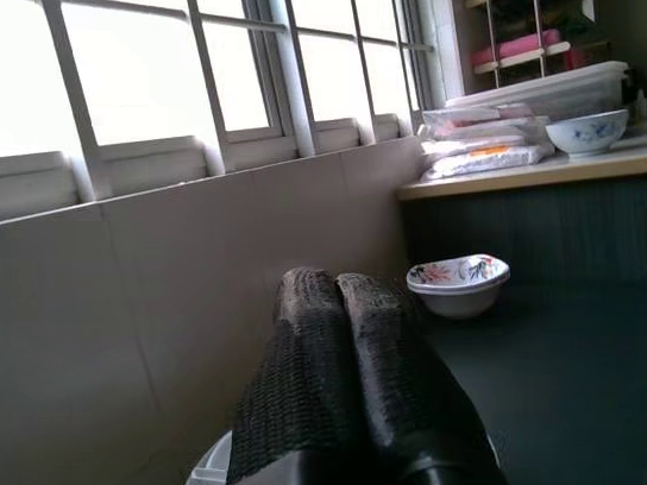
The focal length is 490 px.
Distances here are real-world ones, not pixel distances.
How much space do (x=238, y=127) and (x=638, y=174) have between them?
533mm

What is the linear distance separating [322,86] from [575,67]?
633mm

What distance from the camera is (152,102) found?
0.548 m

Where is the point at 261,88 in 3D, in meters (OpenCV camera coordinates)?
(-0.093, -0.228, 0.714)

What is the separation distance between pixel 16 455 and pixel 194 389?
0.158m

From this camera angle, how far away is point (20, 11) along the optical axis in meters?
0.422

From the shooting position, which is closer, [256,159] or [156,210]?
[156,210]

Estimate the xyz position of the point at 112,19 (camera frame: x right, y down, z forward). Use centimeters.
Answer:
(-22.2, -23.4, 50.0)

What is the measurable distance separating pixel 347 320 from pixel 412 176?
84.0cm

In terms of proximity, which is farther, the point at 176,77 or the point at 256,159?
the point at 256,159

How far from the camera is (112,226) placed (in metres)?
0.400

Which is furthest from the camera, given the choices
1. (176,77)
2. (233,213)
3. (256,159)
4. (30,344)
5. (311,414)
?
(256,159)

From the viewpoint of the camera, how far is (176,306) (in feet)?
1.472

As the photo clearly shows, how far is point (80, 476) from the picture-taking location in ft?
1.201

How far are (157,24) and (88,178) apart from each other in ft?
0.731

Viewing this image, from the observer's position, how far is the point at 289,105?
74.5 cm

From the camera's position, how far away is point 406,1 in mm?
1085

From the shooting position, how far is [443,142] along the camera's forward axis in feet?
2.893

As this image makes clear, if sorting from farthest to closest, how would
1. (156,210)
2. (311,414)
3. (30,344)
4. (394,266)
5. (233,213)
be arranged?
(394,266), (233,213), (156,210), (30,344), (311,414)

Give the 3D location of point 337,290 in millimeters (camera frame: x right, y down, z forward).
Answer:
(2, 9, 88)

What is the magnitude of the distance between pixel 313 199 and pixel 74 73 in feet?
1.037

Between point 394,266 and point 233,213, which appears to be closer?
point 233,213

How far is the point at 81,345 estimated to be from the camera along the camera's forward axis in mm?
373
